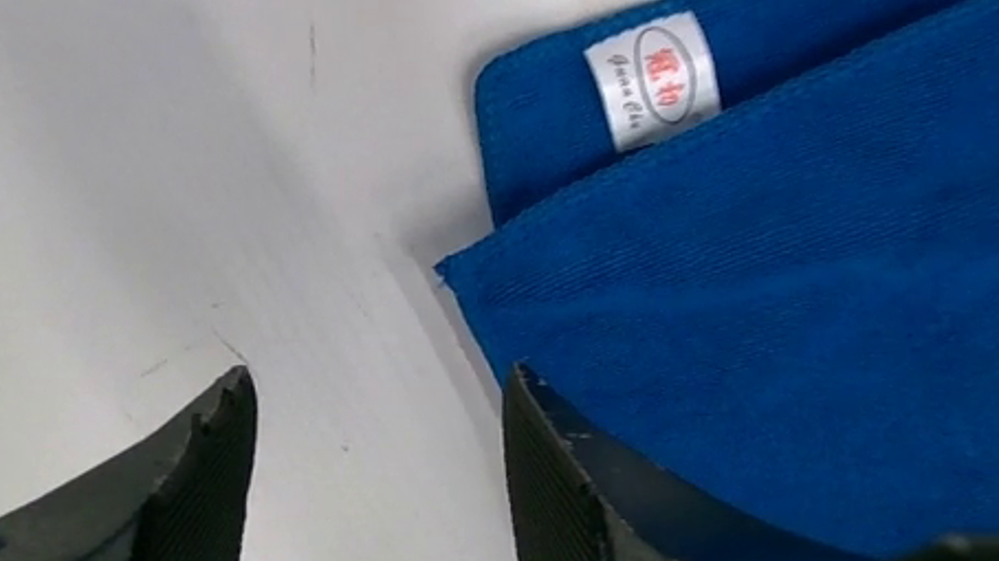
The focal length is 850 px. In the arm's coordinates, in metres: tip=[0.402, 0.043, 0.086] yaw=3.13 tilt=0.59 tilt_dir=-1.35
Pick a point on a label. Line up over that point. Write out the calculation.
Label: pixel (650, 80)
Going straight down, the gripper lands at: (419, 232)
Offset right in the image ≈ 0.057 m
Offset up in the image ≈ 0.042 m
Image right, in the arm's axes = (cos(yaw), sin(yaw)) = (cos(3.13), sin(3.13)) = (-1.000, 0.012)
Image up, in the arm's axes = (-sin(yaw), cos(yaw)) = (-0.012, -1.000)
Move = offset right · image right + offset up · image up = 0.057 · (-1.000, 0.012) + 0.042 · (-0.012, -1.000) = (-0.058, -0.041) m
New position = tip + move = (0.402, 0.043) + (-0.058, -0.041) = (0.344, 0.002) m
Length of the move = √((-0.058)² + (-0.041)²) = 0.071 m
Lined up to begin with (within 0.02 m)? 0.071 ≥ 0.02, so no
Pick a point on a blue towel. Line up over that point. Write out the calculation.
Blue towel: pixel (819, 295)
Going straight down, the gripper lands at: (419, 232)
Offset right in the image ≈ 0.103 m
Offset up in the image ≈ -0.012 m
Image right, in the arm's axes = (cos(yaw), sin(yaw)) = (cos(3.13), sin(3.13)) = (-1.000, 0.012)
Image up, in the arm's axes = (-sin(yaw), cos(yaw)) = (-0.012, -1.000)
Move = offset right · image right + offset up · image up = 0.103 · (-1.000, 0.012) + (-0.012) · (-0.012, -1.000) = (-0.103, 0.013) m
New position = tip + move = (0.402, 0.043) + (-0.103, 0.013) = (0.299, 0.056) m
Length of the move = √((-0.103)² + 0.013²) = 0.104 m
Lined up to begin with (within 0.02 m)? 0.104 ≥ 0.02, so no
